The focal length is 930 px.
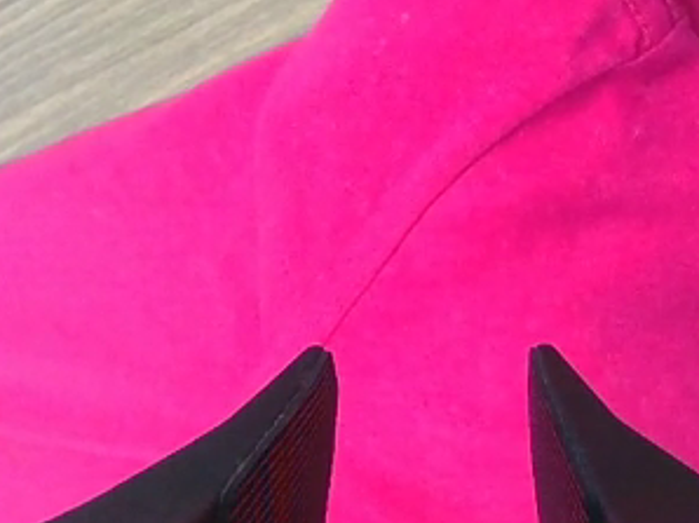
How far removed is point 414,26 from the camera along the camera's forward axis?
21.7 cm

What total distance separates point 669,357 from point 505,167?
60mm

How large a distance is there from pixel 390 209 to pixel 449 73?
0.043 meters

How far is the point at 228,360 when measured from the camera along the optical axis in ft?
1.078

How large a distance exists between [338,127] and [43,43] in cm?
20.0

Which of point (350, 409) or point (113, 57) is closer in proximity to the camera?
point (350, 409)

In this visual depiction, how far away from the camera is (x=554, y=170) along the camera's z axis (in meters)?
0.216

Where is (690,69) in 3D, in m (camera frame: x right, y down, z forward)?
(0.074, -0.042, 0.193)

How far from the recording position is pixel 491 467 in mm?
255

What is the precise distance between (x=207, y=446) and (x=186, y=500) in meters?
0.017

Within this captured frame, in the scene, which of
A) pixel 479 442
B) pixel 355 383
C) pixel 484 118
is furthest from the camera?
pixel 355 383

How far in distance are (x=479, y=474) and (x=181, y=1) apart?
19.0cm

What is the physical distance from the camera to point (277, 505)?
10.4 cm

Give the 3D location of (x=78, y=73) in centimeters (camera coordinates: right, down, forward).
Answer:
(-10.5, -7.4, 37.7)

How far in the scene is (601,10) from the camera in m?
0.188

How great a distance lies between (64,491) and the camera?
425 mm

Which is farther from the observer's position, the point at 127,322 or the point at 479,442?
the point at 127,322

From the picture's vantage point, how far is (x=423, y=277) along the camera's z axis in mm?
251

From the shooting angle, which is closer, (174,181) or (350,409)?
(350,409)

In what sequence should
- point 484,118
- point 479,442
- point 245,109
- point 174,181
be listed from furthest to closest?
point 174,181 > point 245,109 > point 479,442 > point 484,118

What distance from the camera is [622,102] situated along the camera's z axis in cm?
20.2

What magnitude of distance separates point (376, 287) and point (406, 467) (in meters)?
0.056

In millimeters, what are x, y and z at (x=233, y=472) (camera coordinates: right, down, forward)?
(-11, 21, 96)
